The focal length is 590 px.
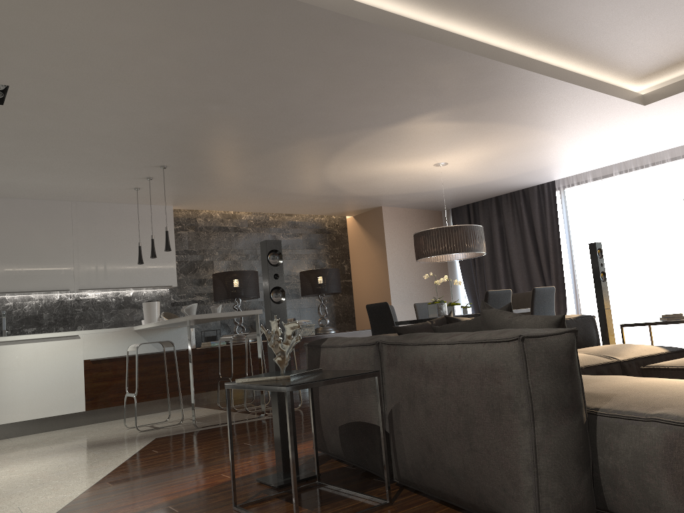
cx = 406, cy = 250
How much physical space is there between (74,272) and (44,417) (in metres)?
1.60

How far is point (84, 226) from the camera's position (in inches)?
268

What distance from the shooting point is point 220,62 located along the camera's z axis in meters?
3.73

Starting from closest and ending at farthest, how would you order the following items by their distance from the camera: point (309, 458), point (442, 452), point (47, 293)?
point (442, 452), point (309, 458), point (47, 293)

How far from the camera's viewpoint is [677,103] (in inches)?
215

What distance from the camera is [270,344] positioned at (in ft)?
9.00

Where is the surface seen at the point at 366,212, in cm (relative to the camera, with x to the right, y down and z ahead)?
(-63, -59, 916)

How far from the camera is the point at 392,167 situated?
669 cm

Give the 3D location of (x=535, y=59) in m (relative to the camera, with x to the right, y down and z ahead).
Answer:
(0.97, -1.44, 4.43)

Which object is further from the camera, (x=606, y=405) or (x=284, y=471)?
(x=284, y=471)

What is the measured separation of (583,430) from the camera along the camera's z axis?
1994 millimetres

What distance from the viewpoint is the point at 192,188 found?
6.74 m

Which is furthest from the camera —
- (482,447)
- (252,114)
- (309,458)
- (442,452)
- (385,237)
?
(385,237)

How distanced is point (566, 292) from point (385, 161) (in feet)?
12.4

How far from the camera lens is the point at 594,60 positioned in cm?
475

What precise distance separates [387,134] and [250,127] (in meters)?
1.26

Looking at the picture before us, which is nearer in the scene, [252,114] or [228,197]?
[252,114]

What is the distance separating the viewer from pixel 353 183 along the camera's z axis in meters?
7.26

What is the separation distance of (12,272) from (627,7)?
645 centimetres

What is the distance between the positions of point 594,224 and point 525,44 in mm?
4499

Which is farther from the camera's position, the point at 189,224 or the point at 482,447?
the point at 189,224

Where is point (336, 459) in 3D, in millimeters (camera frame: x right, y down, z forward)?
(-408, 1221, 3428)

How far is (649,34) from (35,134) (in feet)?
15.7
